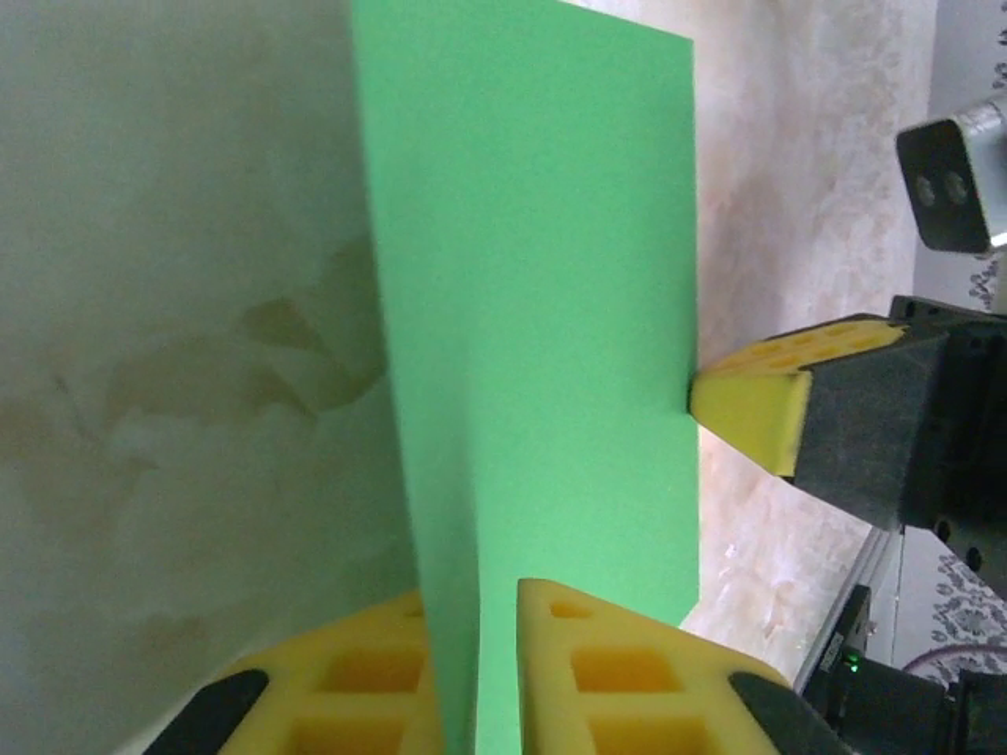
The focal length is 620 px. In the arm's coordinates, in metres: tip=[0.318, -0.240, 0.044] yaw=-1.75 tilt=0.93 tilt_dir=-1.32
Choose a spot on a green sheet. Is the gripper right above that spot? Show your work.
Green sheet: pixel (529, 142)
Spot straight below the gripper: (370, 557)
Offset right in the image ~ 0.041 m
Offset up in the image ~ 0.081 m
Image right, in the arm's axes = (cos(yaw), sin(yaw)) = (cos(-1.75), sin(-1.75)) = (-0.178, -0.984)
Image up, in the arm's axes = (-sin(yaw), cos(yaw)) = (0.984, -0.178)
Move = offset right * image right + offset up * image up = 0.041 * (-0.178, -0.984) + 0.081 * (0.984, -0.178) = (0.072, -0.055) m
Goal = tip + move = (0.318, -0.240) + (0.072, -0.055) = (0.390, -0.295) m
Distance to move = sqrt(0.072**2 + (-0.055)**2) = 0.091 m
Lined up (within 0.02 m)? 0.091 >= 0.02, so no
